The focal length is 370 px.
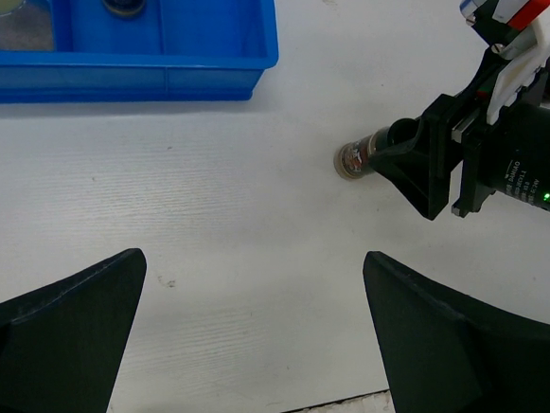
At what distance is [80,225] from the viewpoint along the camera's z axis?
1.069 feet

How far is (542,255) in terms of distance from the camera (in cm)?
46.6

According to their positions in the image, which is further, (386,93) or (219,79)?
(386,93)

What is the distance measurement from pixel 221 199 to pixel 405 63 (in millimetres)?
273

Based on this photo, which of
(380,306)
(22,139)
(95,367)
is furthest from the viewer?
(22,139)

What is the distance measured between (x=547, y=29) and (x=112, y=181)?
0.326m

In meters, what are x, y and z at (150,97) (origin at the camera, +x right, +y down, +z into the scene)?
(-0.117, -0.102, 0.344)

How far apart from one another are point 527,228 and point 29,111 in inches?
22.21

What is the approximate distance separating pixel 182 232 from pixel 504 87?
10.76 inches

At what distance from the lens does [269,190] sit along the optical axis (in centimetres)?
37.7

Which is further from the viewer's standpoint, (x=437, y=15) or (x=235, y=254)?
(x=437, y=15)

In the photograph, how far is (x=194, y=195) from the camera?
356mm

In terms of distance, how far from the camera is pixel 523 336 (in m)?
0.060

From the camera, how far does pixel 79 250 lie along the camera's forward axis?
32.3 cm

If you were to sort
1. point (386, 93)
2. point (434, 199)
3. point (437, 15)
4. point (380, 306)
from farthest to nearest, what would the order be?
point (437, 15) > point (386, 93) > point (434, 199) > point (380, 306)

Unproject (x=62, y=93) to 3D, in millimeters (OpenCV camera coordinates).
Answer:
(-186, -99, 318)

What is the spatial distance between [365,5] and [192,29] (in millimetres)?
206

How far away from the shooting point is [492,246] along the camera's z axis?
0.445 meters

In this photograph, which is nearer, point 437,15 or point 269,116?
point 269,116

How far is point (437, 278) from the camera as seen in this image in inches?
16.54

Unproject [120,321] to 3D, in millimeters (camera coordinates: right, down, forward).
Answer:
(-53, 39, 124)

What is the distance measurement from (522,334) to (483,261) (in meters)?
0.431

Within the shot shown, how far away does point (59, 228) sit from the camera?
32.1 centimetres
